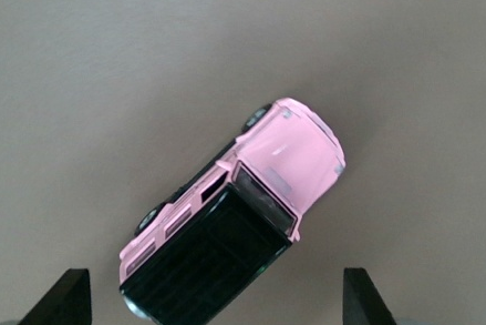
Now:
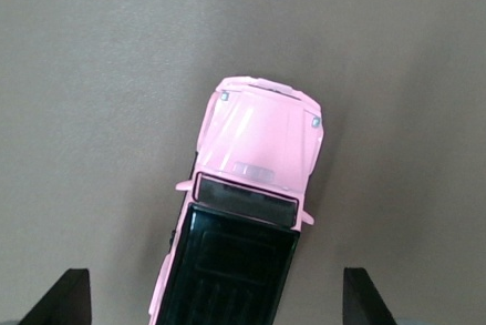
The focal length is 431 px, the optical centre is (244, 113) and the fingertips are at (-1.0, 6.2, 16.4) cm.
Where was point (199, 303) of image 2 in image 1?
[195, 257]
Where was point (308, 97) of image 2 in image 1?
[340, 146]
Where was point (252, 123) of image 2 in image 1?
[295, 146]
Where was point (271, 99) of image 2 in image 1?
[318, 134]
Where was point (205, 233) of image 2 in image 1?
[228, 208]
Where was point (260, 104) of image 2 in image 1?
[308, 135]
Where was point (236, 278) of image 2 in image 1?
[230, 253]
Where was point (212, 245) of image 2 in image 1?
[228, 220]
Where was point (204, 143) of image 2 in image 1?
[253, 139]
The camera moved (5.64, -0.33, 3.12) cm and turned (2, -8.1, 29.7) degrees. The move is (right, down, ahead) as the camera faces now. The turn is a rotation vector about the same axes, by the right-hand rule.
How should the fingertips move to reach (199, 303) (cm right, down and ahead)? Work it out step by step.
In image 1: (195, 257)
Lens distortion: small
With the camera's turn undone = (195, 257) rotated by (-2, 8.1, -29.7) degrees = (336, 264)
Parallax in x = 336 - 199 = 137 px
Pixels from centre = 336 - 244 = 92 px
Depth = (focal length * move right - pixels from centre * move ahead) / parallax = (431 * 5.64 - 92 * 3.12) / 137 = (2430.84 - 287.04) / 137 = 2143.8 / 137 = 15.6 cm
Right of the camera = (x - centre x) * depth / focal length = (199 - 244) * 15.6 / 431 = -1.6 cm
Down from the camera = (y - centre y) * depth / focal length = (303 - 113) * 15.6 / 431 = 6.9 cm
Offset = (right, down, depth) - fingertips = (-1.6, 6.9, 15.6) - (-1.0, 6.2, 16.4) = (-0.6, 0.7, -0.8) cm
Between the fingers? yes
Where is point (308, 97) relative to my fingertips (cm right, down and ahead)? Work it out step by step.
In image 1: (340, 146)
Lens distortion: small
With the camera's turn undone = (340, 146) rotated by (-2, 8.1, -29.7) degrees = (412, 92)
Parallax in x = 412 - 308 = 104 px
Pixels from centre = 412 - 244 = 168 px
Depth = (focal length * move right - pixels from centre * move ahead) / parallax = (431 * 5.64 - 168 * 3.12) / 104 = (2430.84 - 524.16) / 104 = 1906.68 / 104 = 18.3 cm
Right of the camera = (x - centre x) * depth / focal length = (308 - 244) * 18.3 / 431 = 2.7 cm
Down from the camera = (y - centre y) * depth / focal length = (97 - 113) * 18.3 / 431 = -0.7 cm
Offset = (right, down, depth) - fingertips = (2.7, -0.7, 18.3) - (-1.0, 6.2, 16.4) = (3.7, -6.9, 1.9) cm
Between the fingers? no
